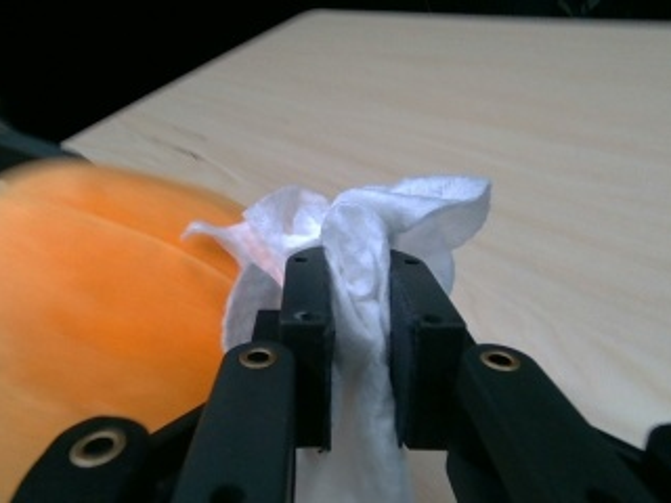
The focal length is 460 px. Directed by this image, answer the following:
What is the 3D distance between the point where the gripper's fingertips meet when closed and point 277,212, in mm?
23

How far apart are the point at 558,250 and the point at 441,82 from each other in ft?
0.74

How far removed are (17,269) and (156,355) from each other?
0.05m

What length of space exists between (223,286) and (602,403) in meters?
0.16

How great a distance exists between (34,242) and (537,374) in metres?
0.11

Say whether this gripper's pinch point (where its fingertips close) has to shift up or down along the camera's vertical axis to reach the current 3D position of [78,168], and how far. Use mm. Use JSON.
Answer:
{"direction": "up", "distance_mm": 31}

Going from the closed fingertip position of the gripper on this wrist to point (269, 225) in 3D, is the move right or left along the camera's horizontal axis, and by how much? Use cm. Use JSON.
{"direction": "left", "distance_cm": 1.8}

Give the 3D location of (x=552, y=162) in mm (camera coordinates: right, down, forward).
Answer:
(136, -56, 295)

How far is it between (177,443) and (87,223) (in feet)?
0.21

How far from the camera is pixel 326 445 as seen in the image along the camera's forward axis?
7.5 centimetres

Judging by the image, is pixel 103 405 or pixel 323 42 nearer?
pixel 103 405

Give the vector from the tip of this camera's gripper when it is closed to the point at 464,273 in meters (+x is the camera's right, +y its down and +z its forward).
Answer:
(0.065, 0.005, 0.128)

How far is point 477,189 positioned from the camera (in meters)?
0.11

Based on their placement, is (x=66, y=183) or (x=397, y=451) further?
(x=66, y=183)

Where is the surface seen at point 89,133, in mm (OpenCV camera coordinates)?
(-277, -133, 493)

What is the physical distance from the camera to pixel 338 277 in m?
0.09

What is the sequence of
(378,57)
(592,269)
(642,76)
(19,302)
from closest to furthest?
1. (19,302)
2. (592,269)
3. (642,76)
4. (378,57)

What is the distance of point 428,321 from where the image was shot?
7.5 cm

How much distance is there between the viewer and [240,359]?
67 millimetres

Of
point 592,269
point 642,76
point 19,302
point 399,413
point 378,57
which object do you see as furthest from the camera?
point 378,57

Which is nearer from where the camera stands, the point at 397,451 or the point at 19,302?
the point at 397,451

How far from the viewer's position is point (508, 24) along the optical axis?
18.69 inches

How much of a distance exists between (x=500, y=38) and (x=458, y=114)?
15.0cm

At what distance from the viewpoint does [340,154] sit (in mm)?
351

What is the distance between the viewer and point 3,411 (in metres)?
0.09

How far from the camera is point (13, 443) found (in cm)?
9.3

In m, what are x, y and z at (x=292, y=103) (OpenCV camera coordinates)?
(-0.042, -0.143, 0.437)
